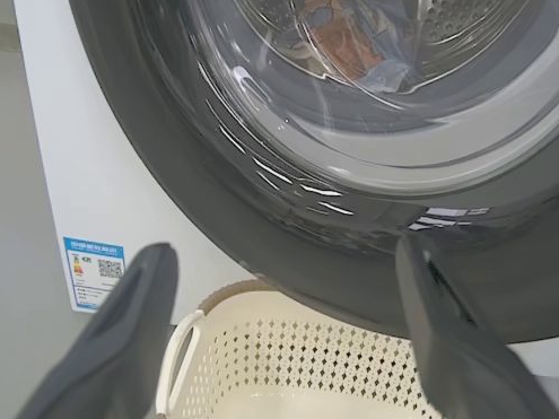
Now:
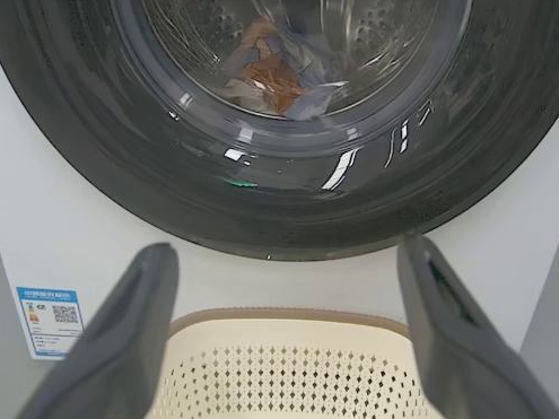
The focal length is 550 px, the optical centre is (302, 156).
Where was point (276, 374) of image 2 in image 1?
[318, 352]
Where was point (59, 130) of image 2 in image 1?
[121, 85]
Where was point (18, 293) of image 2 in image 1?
[65, 243]
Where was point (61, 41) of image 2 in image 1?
out of view
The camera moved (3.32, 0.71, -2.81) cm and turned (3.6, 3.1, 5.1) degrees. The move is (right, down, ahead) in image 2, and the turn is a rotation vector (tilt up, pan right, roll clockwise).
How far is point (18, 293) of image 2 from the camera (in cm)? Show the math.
Match in image 1: (65, 243)
Lens distortion: small
Corrected for the turn = (65, 243) rotated by (-3.6, -3.1, -5.1) degrees = (36, 304)
Shift in x = 36 - 18 = 18 px
Pixels from centre = 36 - 302 = -266 px
Depth = (focal length × move right - pixels from centre × move ahead) / shift = (550 × 3.32 - (-266) × (-2.81)) / 18 = (1826 - 747.46) / 18 = 1078.54 / 18 = 59.9 cm
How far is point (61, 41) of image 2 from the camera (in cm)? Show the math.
Match in image 1: out of view, so can't triangulate
Estimated depth ≈ 44.6 cm
